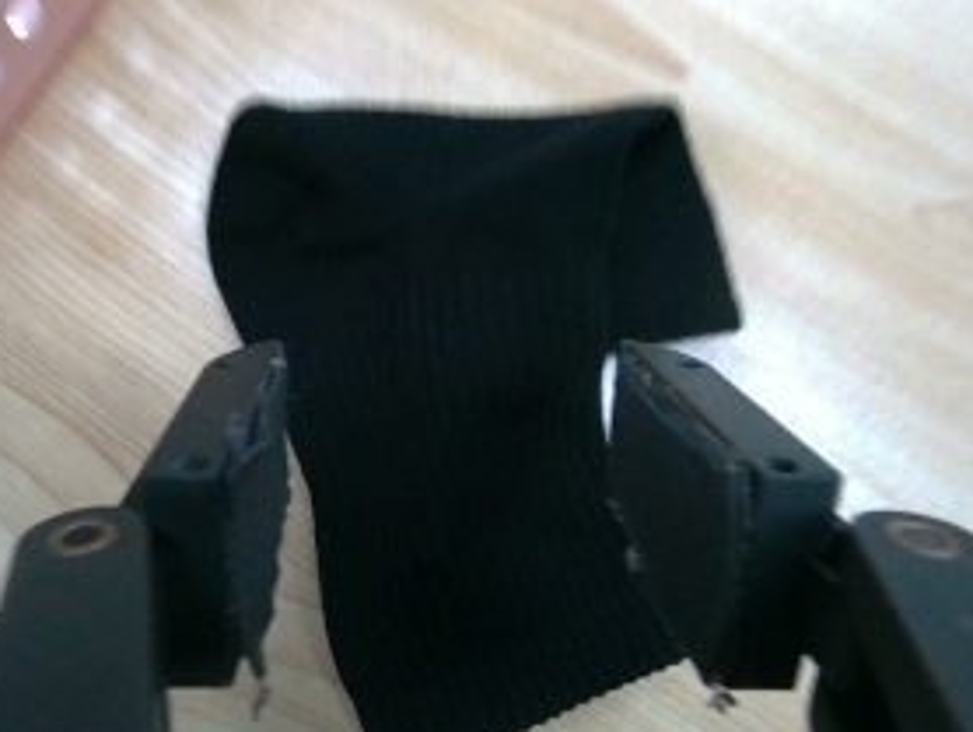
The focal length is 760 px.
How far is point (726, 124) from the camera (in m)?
0.181
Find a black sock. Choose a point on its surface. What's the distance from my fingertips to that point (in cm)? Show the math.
Where the fingertips would meet: at (444, 401), depth ≈ 11.2 cm
Black sock: at (467, 443), depth ≈ 17.0 cm
Ahead = object depth − fingertip depth = 17.0 − 11.2 = 5.8 cm
Right of the fingertips ≈ 1.0 cm
Down from the fingertips ≈ 1.3 cm
Straight-line distance = √(ahead² + right² + down²) = √(5.8² + 1.0² + 1.3²) = 6.0 cm
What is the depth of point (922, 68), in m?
0.183
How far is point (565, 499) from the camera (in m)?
0.170
